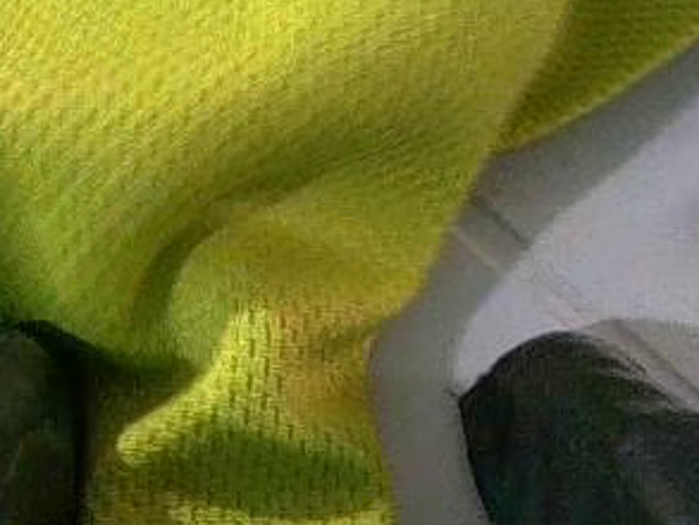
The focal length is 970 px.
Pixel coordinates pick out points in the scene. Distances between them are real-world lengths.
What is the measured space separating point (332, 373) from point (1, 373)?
29mm

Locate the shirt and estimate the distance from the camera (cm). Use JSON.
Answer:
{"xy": [165, 130], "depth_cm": 7.9}

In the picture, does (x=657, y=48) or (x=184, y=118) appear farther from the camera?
(x=657, y=48)

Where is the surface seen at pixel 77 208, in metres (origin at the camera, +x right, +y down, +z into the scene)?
(-0.023, -0.004, 0.079)

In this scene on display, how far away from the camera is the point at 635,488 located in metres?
0.071

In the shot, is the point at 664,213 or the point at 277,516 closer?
the point at 277,516

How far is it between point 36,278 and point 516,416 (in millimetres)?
44

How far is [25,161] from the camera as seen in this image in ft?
0.260

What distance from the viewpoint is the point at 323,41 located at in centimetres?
8.2

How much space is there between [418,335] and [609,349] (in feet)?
0.077

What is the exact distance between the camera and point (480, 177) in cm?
11.4

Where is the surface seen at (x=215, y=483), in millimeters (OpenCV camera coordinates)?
(-11, 19, 81)

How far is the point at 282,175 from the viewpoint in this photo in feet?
0.276

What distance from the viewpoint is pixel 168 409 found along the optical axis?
0.081 m

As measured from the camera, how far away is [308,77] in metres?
0.082

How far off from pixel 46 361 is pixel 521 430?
43mm

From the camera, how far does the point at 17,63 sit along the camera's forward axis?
81 millimetres
